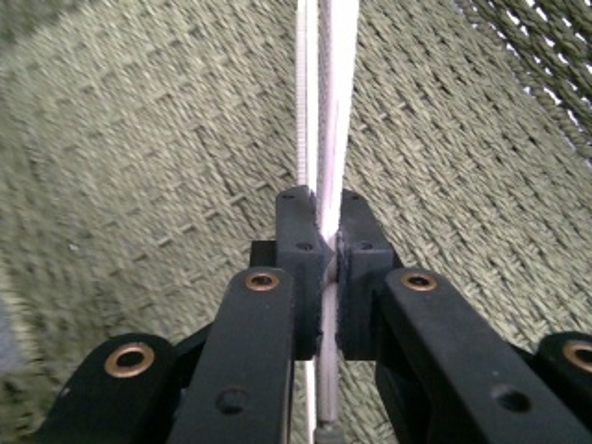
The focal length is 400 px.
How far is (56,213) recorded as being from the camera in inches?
7.72

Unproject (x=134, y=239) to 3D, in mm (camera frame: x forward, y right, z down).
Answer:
(195, -79, 9)

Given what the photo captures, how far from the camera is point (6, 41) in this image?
219mm

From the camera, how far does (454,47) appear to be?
0.223 metres

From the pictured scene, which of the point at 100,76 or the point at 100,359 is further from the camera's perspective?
the point at 100,76

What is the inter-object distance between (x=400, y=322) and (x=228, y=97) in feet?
0.577

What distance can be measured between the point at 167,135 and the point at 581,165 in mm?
216

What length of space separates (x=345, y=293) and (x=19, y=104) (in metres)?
0.215

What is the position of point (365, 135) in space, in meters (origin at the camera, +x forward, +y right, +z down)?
(0.210, 0.036, -0.045)

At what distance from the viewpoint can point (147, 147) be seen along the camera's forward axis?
0.676 feet

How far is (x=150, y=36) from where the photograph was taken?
0.729ft

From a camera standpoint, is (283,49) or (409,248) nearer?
(409,248)

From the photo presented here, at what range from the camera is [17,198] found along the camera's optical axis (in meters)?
0.164

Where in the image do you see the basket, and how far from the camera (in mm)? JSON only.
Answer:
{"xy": [156, 139], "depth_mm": 207}

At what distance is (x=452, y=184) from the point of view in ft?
0.672

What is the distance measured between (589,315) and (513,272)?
4.0 centimetres

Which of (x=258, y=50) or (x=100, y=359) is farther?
(x=258, y=50)

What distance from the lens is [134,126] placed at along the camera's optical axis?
20.9 cm
